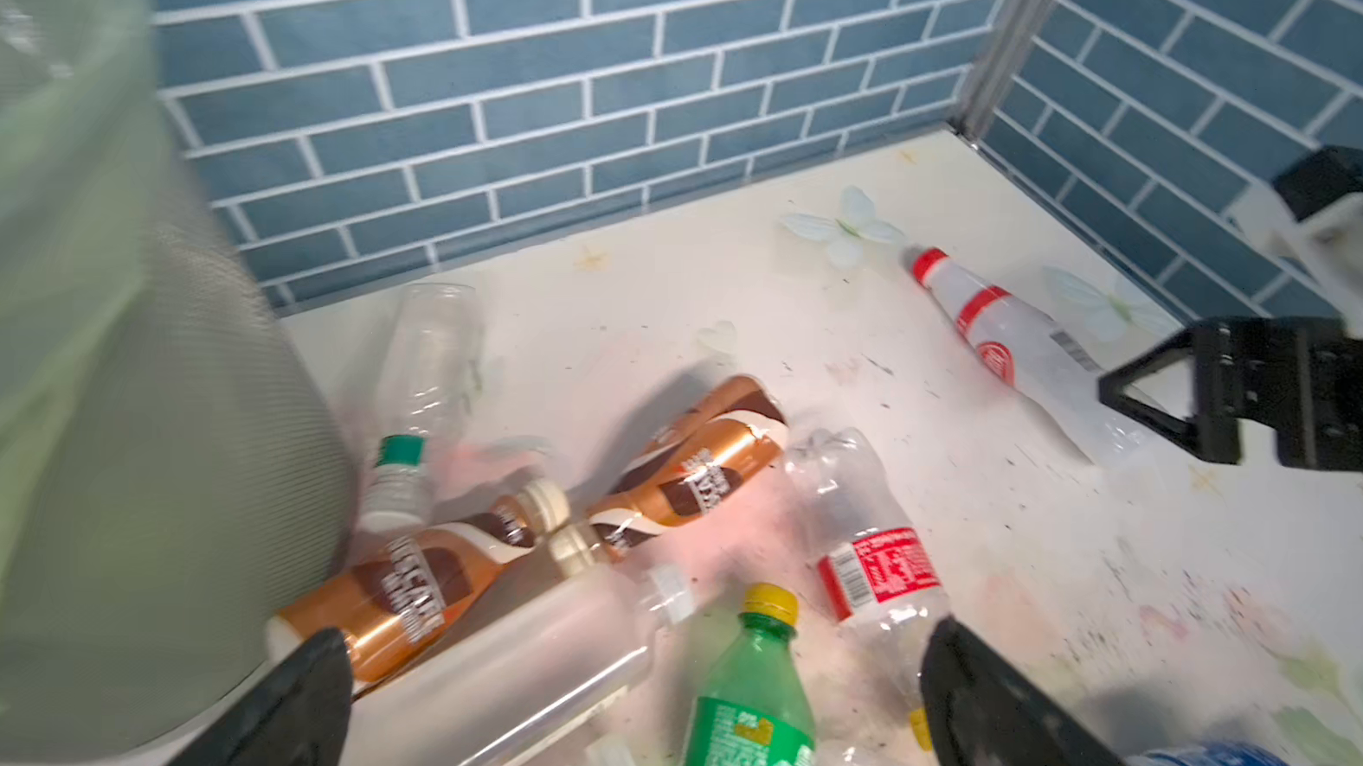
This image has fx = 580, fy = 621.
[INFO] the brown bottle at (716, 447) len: 134 mm
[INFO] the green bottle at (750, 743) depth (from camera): 270 mm
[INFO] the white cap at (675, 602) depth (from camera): 327 mm
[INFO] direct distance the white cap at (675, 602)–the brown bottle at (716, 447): 87 mm
